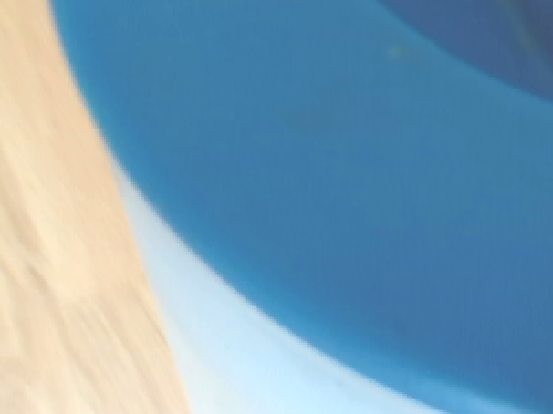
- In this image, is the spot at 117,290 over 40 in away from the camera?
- nope
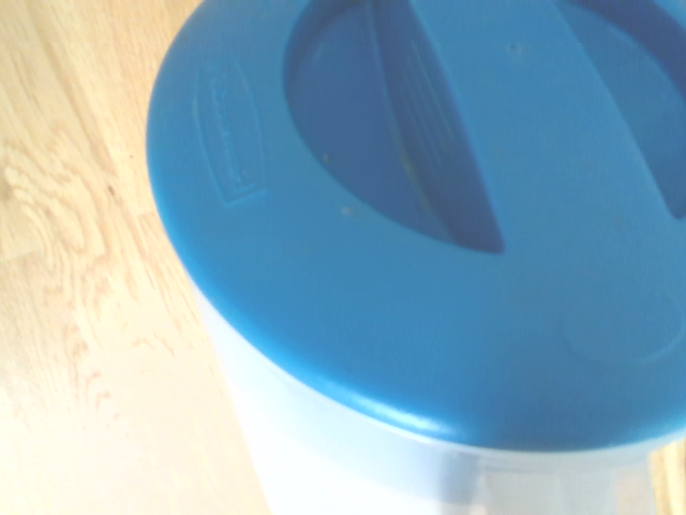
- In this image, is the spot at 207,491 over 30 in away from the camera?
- nope
